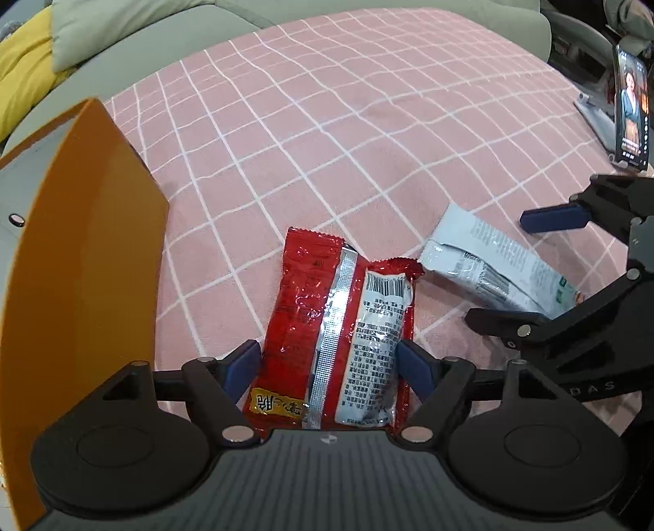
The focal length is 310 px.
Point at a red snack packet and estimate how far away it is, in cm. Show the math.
Location: (343, 310)
Edges: (268, 326), (394, 357)
Span in the image = √((394 − 268)² + (357 − 326)²) = 130 px
Physical span ≈ 5.9 cm
Depth = focal length × physical span ÷ span in the image = 310 × 5.9 ÷ 130 = 14.1 cm
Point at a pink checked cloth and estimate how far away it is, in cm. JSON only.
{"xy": [350, 126], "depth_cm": 24.0}
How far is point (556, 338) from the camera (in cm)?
10.6
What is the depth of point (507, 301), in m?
0.149
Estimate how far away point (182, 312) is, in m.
0.180
